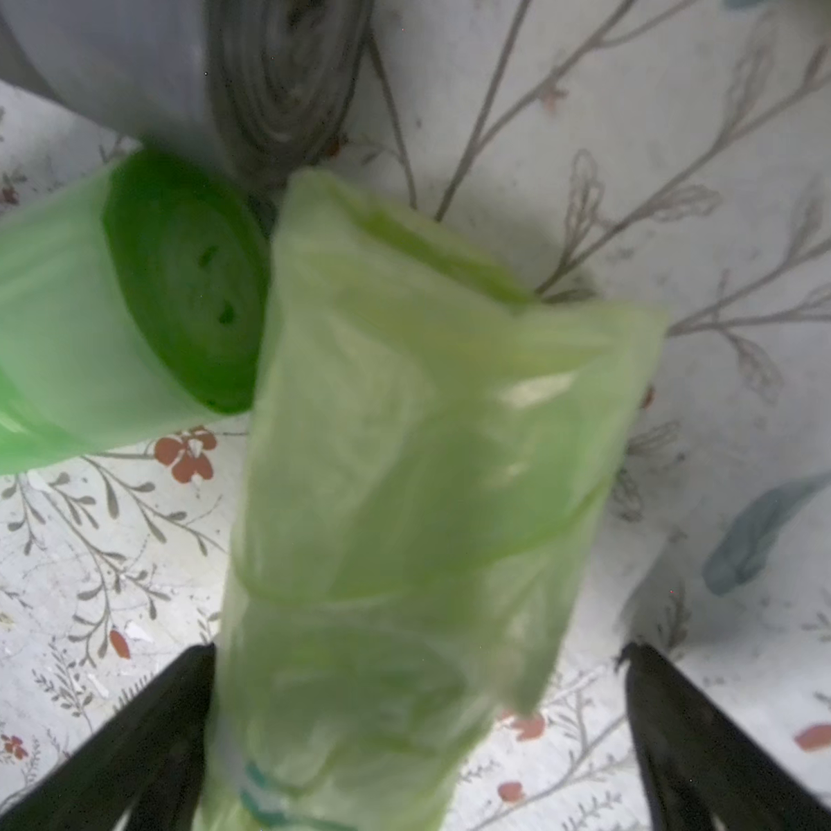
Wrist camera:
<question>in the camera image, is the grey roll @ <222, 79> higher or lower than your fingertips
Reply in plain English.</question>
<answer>The grey roll @ <222, 79> is higher in the camera image.</answer>
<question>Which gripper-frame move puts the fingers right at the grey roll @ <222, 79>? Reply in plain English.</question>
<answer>The three-part move needed to put the fingertips on the grey roll @ <222, 79> is 2.4 cm to the left, 9.6 cm up and 0.2 cm forward.</answer>
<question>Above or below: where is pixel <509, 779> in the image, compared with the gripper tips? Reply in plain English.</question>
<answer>In the image, pixel <509, 779> is below the gripper tips.</answer>
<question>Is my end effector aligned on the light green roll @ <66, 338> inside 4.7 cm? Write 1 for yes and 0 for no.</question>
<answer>0</answer>
